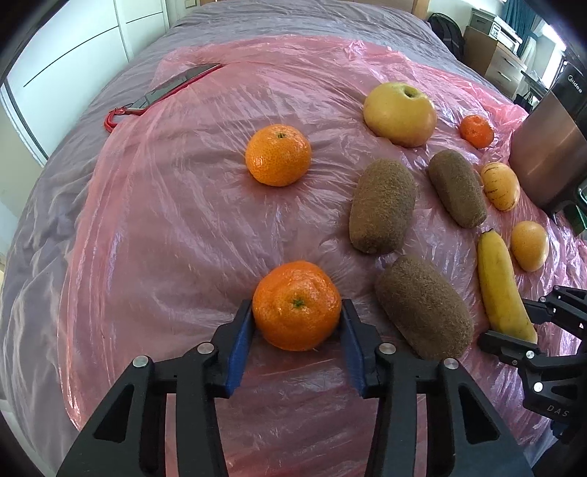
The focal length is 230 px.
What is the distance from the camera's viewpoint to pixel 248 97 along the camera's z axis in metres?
0.183

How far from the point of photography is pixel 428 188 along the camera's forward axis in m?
0.156

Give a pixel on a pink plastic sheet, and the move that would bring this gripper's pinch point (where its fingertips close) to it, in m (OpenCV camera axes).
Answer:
[176,220], offset (-0.073, -0.052, -0.004)

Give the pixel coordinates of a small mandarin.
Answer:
[477,131]

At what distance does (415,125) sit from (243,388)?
22.6 centimetres

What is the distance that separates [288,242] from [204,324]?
0.064 m

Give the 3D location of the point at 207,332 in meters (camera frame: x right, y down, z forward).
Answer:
(-0.044, 0.043, 0.103)

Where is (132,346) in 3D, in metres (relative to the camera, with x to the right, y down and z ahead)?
(-0.091, 0.056, 0.094)

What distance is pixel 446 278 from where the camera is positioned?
12.7 centimetres

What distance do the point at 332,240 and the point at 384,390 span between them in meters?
0.090

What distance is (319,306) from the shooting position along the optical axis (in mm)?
95

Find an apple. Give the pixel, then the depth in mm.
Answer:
(400,114), 152 mm

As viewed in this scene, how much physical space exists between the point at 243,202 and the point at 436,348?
0.468ft

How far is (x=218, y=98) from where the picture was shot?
0.183 meters

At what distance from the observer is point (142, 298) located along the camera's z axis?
10.6cm

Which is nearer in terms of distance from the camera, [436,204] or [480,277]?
[480,277]

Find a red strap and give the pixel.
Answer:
(110, 120)

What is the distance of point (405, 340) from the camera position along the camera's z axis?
109mm

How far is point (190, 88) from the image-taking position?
20.4cm

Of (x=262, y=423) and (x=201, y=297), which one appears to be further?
(x=201, y=297)

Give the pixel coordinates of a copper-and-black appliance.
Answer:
[547,154]

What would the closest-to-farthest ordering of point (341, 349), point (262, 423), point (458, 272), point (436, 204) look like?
point (262, 423)
point (341, 349)
point (458, 272)
point (436, 204)
